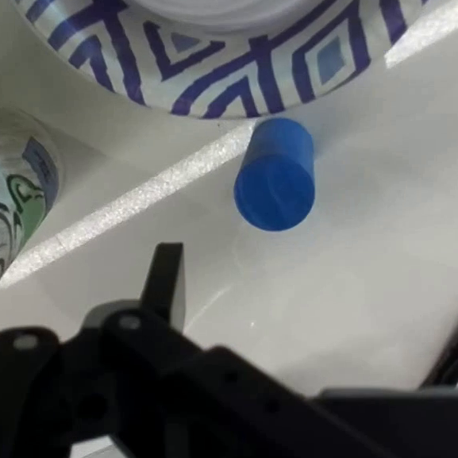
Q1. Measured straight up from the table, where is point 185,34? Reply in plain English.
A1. It's 6.0 cm up.

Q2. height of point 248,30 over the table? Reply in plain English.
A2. Its height is 5.6 cm.

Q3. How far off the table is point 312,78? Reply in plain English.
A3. It's 6.9 cm up.

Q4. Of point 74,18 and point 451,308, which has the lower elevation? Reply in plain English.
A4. Point 451,308 is lower.

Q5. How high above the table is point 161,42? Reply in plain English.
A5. Its height is 6.4 cm.

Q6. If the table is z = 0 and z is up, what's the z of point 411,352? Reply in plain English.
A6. Its height is 0.0 cm.

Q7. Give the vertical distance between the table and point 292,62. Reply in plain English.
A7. Its height is 6.6 cm.

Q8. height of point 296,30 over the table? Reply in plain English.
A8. It's 5.9 cm up.

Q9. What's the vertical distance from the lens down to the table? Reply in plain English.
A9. The camera is at 26.5 cm.

